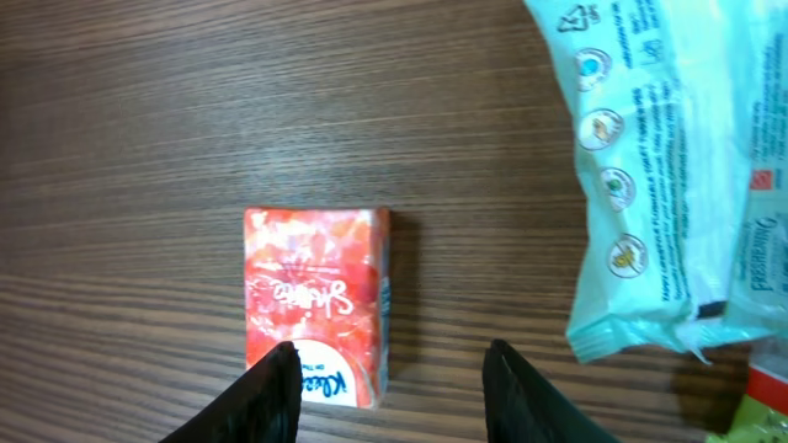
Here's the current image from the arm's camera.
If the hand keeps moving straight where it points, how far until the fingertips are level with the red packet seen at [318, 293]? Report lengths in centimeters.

4.5 cm

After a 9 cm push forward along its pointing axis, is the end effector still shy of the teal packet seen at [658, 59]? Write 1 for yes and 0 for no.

0

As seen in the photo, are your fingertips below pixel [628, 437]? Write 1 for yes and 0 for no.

0

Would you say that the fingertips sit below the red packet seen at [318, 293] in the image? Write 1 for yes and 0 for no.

1

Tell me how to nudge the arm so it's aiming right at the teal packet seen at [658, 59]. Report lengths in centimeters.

7.2 cm right, 6.5 cm up

